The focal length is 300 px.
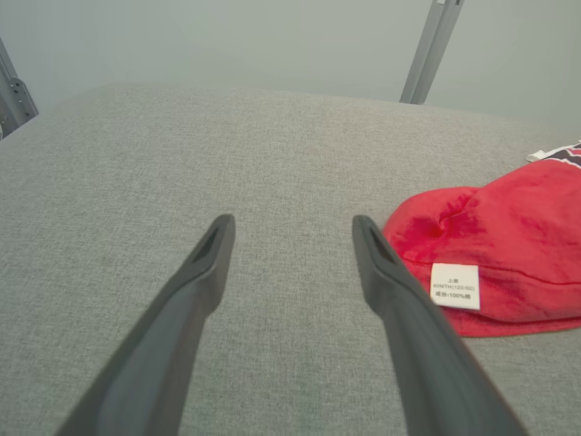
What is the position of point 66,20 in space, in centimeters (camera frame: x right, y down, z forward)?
(-46.4, -40.9, 56.5)

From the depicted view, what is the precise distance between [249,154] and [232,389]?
19.1 cm

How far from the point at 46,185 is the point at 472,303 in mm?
315

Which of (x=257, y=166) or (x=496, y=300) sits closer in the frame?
(x=496, y=300)

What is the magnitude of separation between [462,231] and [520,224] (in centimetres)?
4.3

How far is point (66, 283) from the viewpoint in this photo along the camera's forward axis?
0.171 metres

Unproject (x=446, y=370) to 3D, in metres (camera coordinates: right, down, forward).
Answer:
(0.032, 0.031, 0.060)

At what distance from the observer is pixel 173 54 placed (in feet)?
2.042

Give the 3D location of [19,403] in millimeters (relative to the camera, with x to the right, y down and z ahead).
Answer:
(-127, 88, 130)

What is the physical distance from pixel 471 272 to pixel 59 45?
853mm

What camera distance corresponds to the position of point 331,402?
0.146 meters

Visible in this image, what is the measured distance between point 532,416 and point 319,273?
130mm

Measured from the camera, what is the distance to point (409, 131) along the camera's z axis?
0.328 meters

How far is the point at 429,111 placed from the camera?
1.234 feet

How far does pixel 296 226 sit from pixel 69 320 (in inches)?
5.78

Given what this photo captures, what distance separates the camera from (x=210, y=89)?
0.374 meters

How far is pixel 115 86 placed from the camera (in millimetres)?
376

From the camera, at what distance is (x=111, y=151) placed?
0.262 meters

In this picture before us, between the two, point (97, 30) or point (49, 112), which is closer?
point (49, 112)

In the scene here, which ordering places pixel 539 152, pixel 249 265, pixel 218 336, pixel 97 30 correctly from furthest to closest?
pixel 97 30 > pixel 539 152 > pixel 249 265 > pixel 218 336

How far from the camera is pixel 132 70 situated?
647mm

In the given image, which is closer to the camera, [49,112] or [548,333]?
[548,333]

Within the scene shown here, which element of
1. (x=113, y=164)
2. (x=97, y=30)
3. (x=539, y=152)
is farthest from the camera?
(x=97, y=30)
